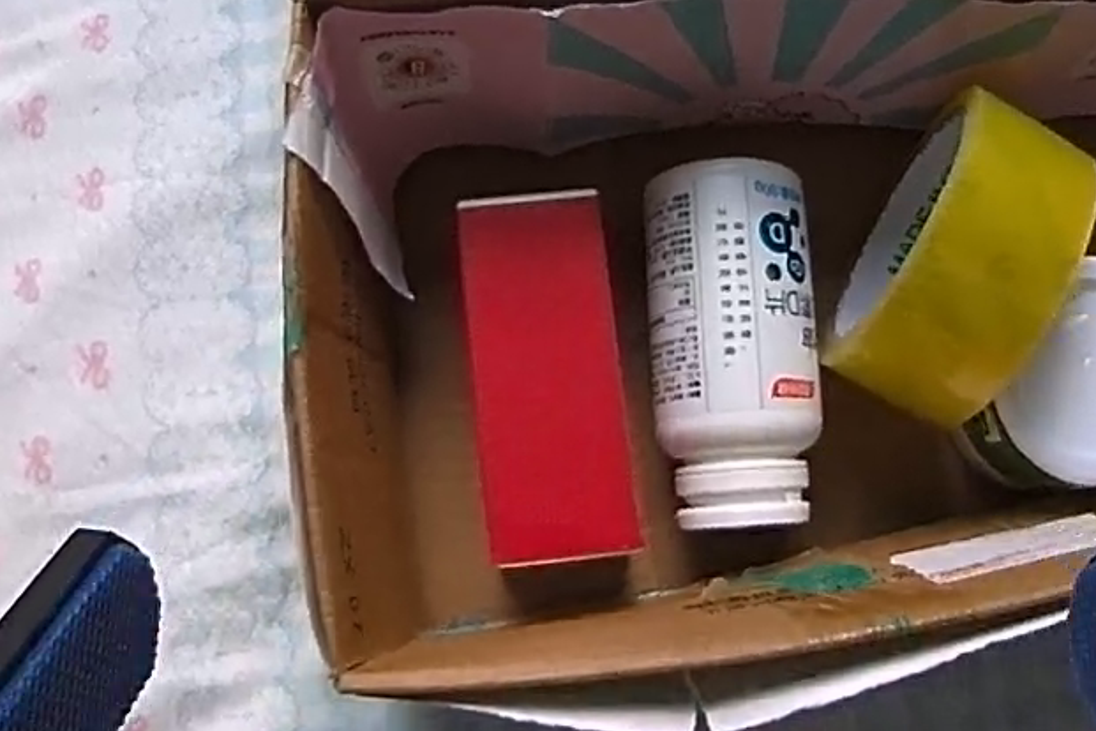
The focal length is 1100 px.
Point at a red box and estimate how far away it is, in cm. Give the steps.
Position in the image: (553, 467)
Edge pixels: (524, 196), (567, 562)
Size in pixels = sqrt((567 - 524)^2 + (562 - 196)^2) = 369 px
Physical size ≈ 10.3 cm
Distance from the camera = focal length * physical size / size in pixels = 1100 * 10.3 / 369 = 30.7 cm
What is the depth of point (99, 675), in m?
0.10
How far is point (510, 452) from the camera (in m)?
0.29
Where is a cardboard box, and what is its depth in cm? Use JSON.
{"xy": [916, 546], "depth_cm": 29.6}
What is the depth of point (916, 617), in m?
0.23
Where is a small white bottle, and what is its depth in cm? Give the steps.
Position in the image: (729, 260)
Edge pixels: (721, 160), (745, 528)
Size in pixels = sqrt((745 - 721)^2 + (528 - 160)^2) = 369 px
Physical size ≈ 10.5 cm
Distance from the camera = focal length * physical size / size in pixels = 1100 * 10.5 / 369 = 31.3 cm
